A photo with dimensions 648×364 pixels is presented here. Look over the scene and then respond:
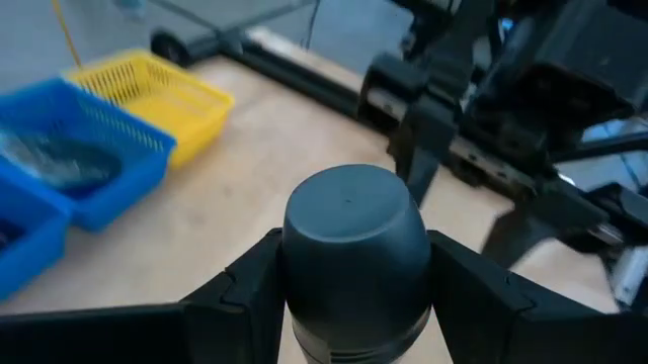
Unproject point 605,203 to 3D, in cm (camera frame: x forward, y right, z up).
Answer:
(17.4, 15.0, -1.0)

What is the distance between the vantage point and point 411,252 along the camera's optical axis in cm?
8.2

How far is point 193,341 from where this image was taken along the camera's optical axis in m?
0.041

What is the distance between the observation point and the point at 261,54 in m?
0.611

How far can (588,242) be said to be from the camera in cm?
20.3

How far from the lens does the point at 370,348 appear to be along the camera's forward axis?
0.084 meters

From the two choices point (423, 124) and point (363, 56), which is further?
point (363, 56)

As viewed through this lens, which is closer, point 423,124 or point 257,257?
point 257,257

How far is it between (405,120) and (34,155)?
0.308 meters

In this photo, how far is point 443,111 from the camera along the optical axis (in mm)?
182

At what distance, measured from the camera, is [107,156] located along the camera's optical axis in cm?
34.5

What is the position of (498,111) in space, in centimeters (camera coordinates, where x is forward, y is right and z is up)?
(18.5, 9.7, 4.2)

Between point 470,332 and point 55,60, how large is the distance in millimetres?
2335

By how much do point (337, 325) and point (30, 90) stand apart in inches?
15.81

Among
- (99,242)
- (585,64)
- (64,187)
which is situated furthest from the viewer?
(99,242)

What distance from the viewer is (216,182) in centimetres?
38.7

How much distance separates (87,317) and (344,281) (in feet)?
0.173

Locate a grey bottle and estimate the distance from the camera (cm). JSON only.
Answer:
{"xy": [353, 257], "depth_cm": 7.7}
